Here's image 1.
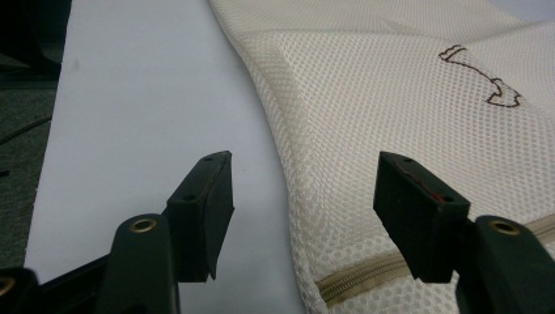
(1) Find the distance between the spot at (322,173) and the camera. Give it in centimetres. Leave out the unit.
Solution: 16.4
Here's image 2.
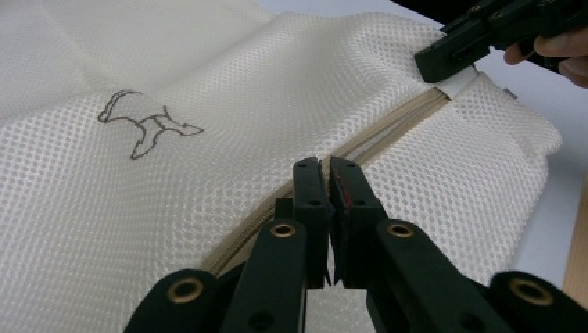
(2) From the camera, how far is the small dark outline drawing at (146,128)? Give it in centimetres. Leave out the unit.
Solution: 20.4
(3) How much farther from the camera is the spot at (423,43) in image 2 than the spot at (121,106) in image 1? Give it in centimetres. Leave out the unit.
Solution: 4.0
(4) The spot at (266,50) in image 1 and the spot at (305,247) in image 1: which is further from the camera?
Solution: spot at (266,50) in image 1
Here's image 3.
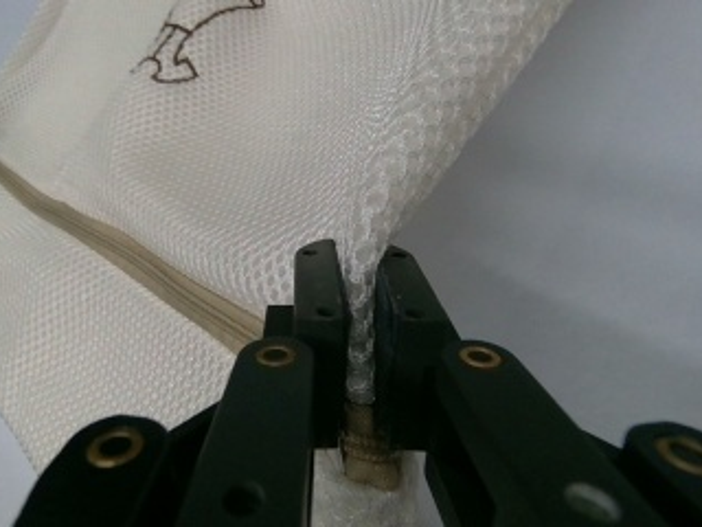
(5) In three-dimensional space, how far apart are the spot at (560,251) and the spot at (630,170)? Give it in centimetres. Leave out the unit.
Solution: 3.3
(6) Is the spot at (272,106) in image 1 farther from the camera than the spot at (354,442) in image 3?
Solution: Yep
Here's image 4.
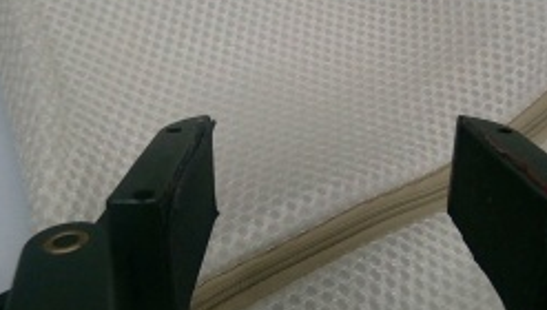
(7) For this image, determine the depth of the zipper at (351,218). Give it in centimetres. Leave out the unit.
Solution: 14.6
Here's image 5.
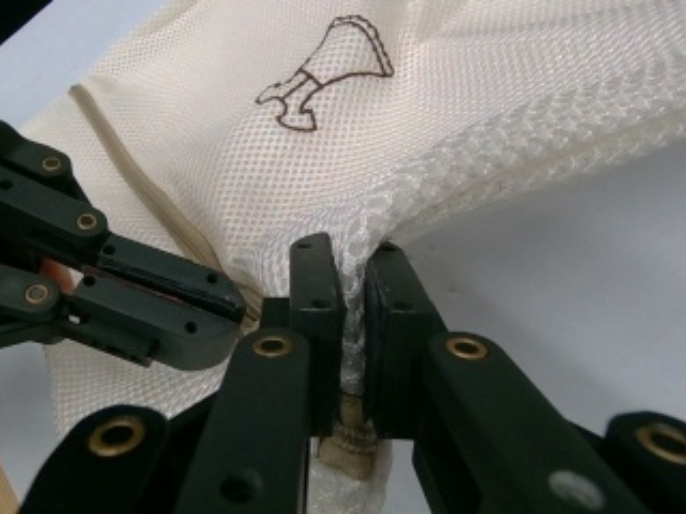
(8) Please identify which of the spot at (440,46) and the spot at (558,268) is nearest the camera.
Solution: spot at (558,268)
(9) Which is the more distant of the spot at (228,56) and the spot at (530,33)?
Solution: spot at (228,56)
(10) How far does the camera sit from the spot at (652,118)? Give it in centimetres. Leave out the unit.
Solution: 13.3
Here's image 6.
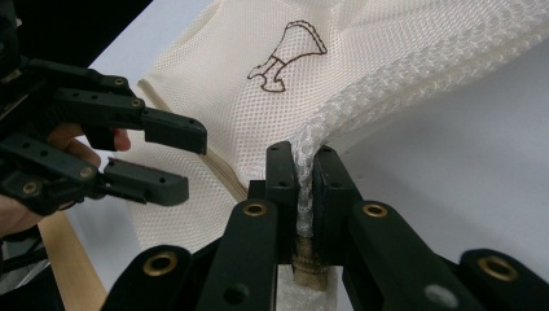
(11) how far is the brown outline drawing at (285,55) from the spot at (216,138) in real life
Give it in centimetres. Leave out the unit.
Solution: 9.7
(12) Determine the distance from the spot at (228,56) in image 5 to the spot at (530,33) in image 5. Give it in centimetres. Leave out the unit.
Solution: 17.4
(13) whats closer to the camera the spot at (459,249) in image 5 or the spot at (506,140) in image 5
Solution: spot at (506,140) in image 5
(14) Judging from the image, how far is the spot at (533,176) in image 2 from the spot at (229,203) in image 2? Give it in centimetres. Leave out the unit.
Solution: 19.2
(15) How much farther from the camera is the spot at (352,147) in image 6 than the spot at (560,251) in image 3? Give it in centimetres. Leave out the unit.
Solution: 5.3
